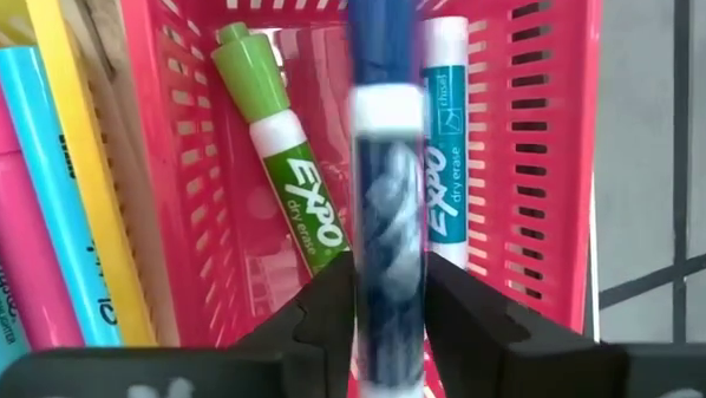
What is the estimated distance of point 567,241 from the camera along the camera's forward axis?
0.118 metres

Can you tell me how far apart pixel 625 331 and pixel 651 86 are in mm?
893

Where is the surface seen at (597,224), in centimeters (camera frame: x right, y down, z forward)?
(83.7, 8.9, 130.9)

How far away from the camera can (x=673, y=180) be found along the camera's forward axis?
1.392m

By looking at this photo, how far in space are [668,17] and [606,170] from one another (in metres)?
0.540

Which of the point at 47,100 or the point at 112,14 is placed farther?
the point at 112,14

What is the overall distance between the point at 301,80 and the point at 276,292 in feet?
0.253

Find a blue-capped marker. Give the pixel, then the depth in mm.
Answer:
(386, 149), 73 mm

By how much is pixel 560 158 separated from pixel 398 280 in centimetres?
7.0

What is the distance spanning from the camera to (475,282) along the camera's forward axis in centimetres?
8.3

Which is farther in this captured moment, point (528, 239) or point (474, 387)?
point (528, 239)

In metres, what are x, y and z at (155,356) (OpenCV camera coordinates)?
(-0.018, 0.015, 0.035)

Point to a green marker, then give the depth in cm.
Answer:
(280, 149), 12.0 cm

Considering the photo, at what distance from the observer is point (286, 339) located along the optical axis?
0.060 m

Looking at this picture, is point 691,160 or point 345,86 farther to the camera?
point 691,160

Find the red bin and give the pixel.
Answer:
(550, 161)

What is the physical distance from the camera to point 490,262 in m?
0.148

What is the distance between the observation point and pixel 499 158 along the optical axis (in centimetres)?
13.6

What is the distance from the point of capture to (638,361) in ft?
0.116

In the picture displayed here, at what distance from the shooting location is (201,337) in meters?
0.087
